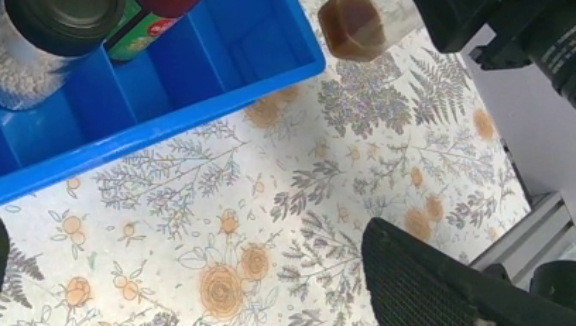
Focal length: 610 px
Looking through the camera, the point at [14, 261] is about 36 centimetres away.
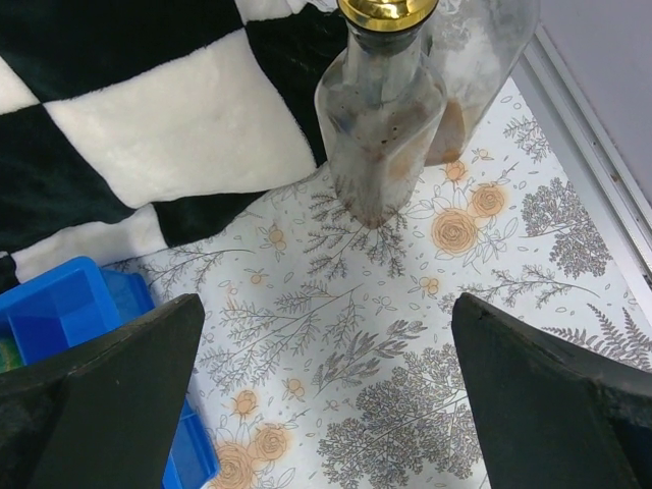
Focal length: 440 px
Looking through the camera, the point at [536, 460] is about 9 centimetres away.
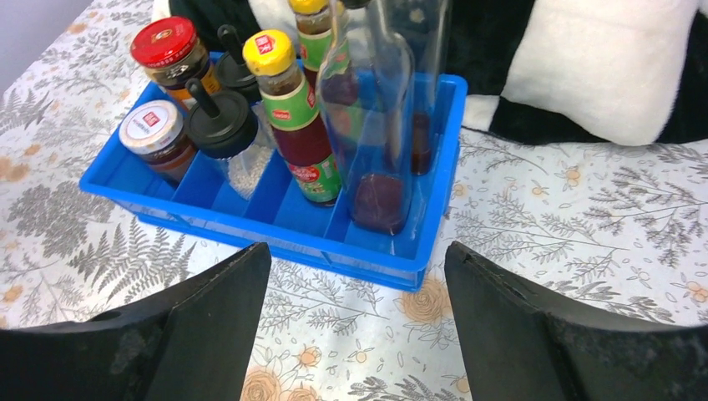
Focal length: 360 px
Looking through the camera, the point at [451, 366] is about 31 centimetres away.
